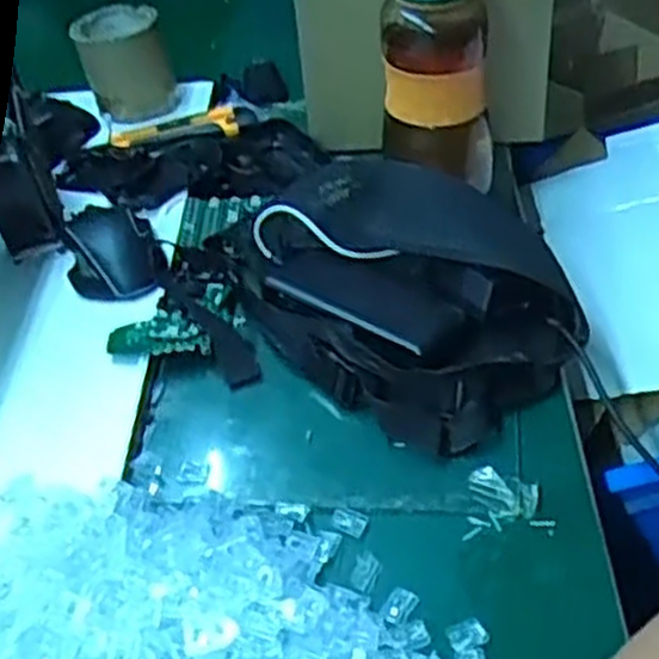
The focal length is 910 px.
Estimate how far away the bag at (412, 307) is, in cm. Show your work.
Opposite edges: (292, 184), (547, 397)
True size ≈ 25.4 cm
Size in pixels = √((547 - 292)² + (397 - 184)²) = 332 px
Depth = focal length · true size / size in pixels = 910 · 25.4 / 332 = 69.6 cm
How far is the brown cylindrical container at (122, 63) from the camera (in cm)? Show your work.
Opposite edges: (108, 5), (140, 122)
True size ≈ 12.0 cm
Size in pixels = √((140 - 108)² + (122 - 5)²) = 121 px
Depth = focal length · true size / size in pixels = 910 · 12.0 / 121 = 90.2 cm
